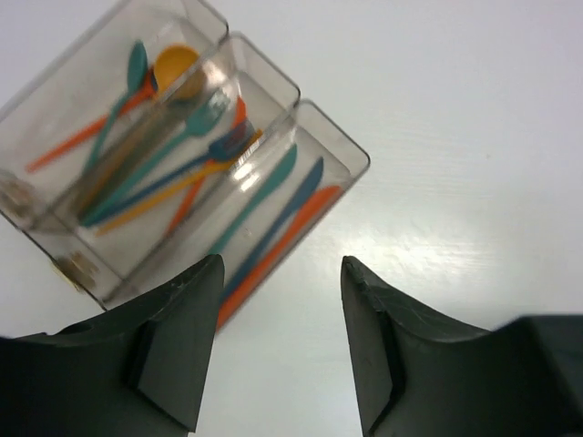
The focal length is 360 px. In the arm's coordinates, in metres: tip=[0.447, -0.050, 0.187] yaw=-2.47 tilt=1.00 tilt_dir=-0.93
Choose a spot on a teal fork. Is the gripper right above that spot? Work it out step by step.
Teal fork: at (196, 116)
Where the gripper would land: (278, 263)
Error right in the picture ≈ -0.078 m
Error up in the picture ≈ 0.137 m
Picture right, in the arm's axes = (cos(yaw), sin(yaw)) = (cos(-2.47), sin(-2.47)) = (-0.783, -0.622)
Picture up, in the arm's axes = (-sin(yaw), cos(yaw)) = (0.622, -0.783)
Move = error right * picture right + error up * picture up = -0.078 * (-0.783, -0.622) + 0.137 * (0.622, -0.783) = (0.146, -0.059) m
Goal = tip + move = (0.447, -0.050) + (0.146, -0.059) = (0.593, -0.109) m
Distance to move = sqrt(0.146^2 + (-0.059)^2) = 0.157 m
Lined up (within 0.02 m)? 0.157 >= 0.02, so no
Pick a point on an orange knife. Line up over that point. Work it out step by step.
Orange knife: at (291, 227)
Where the gripper would land: (278, 263)
Error right in the picture ≈ 0.012 m
Error up in the picture ≈ 0.034 m
Picture right, in the arm's axes = (cos(yaw), sin(yaw)) = (cos(-2.47), sin(-2.47)) = (-0.783, -0.622)
Picture up, in the arm's axes = (-sin(yaw), cos(yaw)) = (0.622, -0.783)
Move = error right * picture right + error up * picture up = 0.012 * (-0.783, -0.622) + 0.034 * (0.622, -0.783) = (0.012, -0.034) m
Goal = tip + move = (0.447, -0.050) + (0.012, -0.034) = (0.459, -0.084) m
Distance to move = sqrt(0.012^2 + (-0.034)^2) = 0.036 m
Already lined up (within 0.02 m)? 0.036 >= 0.02, so no
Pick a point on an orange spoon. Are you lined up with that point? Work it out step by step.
Orange spoon: at (66, 145)
Where the gripper would land: (278, 263)
Error right in the picture ≈ -0.196 m
Error up in the picture ≈ 0.109 m
Picture right, in the arm's axes = (cos(yaw), sin(yaw)) = (cos(-2.47), sin(-2.47)) = (-0.783, -0.622)
Picture up, in the arm's axes = (-sin(yaw), cos(yaw)) = (0.622, -0.783)
Move = error right * picture right + error up * picture up = -0.196 * (-0.783, -0.622) + 0.109 * (0.622, -0.783) = (0.221, 0.037) m
Goal = tip + move = (0.447, -0.050) + (0.221, 0.037) = (0.668, -0.013) m
Distance to move = sqrt(0.221^2 + 0.037^2) = 0.224 m
Lined up (within 0.02 m)? 0.224 >= 0.02, so no
